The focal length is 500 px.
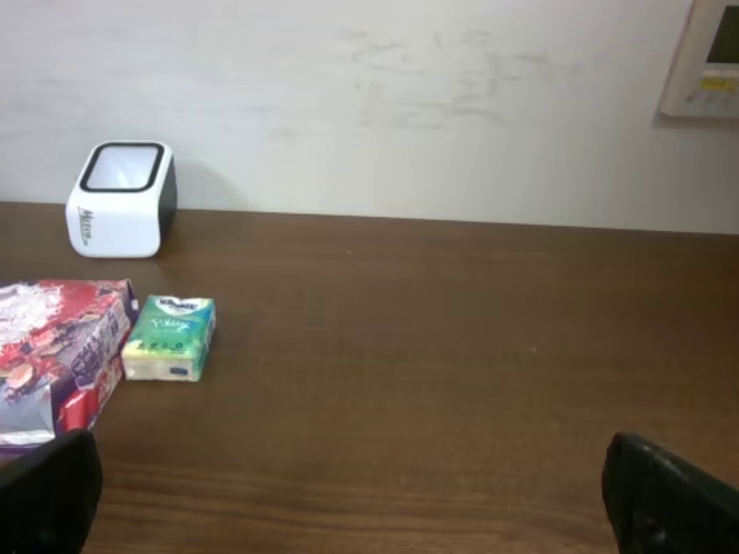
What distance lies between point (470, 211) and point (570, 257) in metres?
0.135

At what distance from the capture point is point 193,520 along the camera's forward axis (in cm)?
25.9

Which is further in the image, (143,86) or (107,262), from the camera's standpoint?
(143,86)

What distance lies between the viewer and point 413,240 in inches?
23.04

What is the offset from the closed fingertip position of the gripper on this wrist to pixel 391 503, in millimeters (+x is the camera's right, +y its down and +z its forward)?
(17, 92, 184)

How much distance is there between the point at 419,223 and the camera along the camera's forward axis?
0.628m

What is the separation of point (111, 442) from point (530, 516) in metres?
0.250

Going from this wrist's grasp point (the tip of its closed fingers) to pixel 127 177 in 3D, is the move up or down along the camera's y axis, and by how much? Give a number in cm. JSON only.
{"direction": "up", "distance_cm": 13.8}

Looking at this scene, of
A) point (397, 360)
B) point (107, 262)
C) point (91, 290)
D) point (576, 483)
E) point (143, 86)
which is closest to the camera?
point (576, 483)

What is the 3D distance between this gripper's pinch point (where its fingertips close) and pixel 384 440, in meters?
0.234

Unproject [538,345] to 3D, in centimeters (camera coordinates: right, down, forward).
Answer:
(13.9, 5.7, 42.0)

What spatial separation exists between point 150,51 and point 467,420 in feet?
1.664

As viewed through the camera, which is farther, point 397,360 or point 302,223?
point 302,223

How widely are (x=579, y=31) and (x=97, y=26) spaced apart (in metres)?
0.522

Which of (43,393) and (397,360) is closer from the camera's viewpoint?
(43,393)

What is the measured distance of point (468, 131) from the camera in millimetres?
592

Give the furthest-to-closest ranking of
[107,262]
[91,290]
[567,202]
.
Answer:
1. [567,202]
2. [107,262]
3. [91,290]

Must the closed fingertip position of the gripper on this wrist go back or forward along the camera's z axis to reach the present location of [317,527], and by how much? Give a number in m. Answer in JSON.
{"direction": "forward", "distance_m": 0.168}

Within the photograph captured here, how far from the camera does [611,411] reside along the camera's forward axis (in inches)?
14.11

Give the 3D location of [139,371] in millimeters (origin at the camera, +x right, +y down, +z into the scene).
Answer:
(-159, 66, 338)

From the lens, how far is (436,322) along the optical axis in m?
0.439

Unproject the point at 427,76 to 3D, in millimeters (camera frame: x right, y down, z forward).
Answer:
(64, -225, 560)

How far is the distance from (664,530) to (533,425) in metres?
0.274

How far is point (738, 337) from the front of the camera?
0.454 m

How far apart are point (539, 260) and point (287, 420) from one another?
35.6cm

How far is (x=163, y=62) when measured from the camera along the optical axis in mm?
546

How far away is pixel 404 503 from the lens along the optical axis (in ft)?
0.915
